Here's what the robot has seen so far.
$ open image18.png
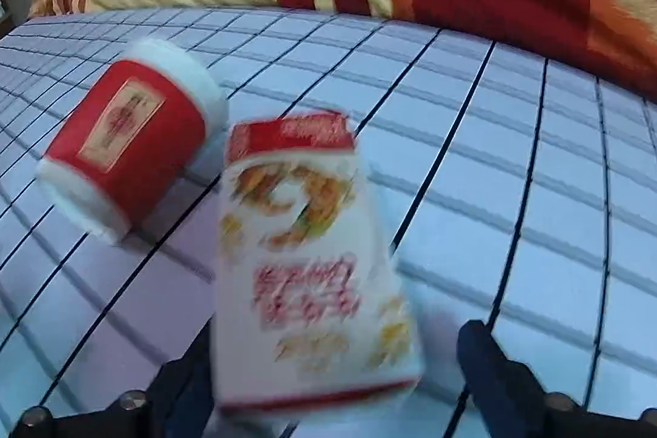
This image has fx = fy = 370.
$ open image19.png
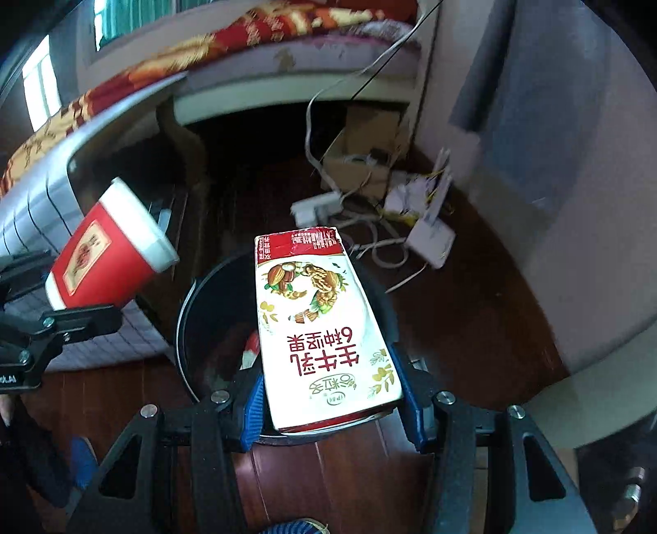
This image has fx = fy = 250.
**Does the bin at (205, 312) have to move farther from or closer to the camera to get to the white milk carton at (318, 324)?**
Closer.

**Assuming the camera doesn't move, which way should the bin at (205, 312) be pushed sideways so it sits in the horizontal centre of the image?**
Right.

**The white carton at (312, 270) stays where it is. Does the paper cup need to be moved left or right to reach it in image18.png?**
Right.

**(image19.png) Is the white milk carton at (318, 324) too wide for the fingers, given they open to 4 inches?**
No.

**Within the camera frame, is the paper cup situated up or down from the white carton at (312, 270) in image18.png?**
Up.

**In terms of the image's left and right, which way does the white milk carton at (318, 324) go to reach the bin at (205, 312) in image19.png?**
Left.

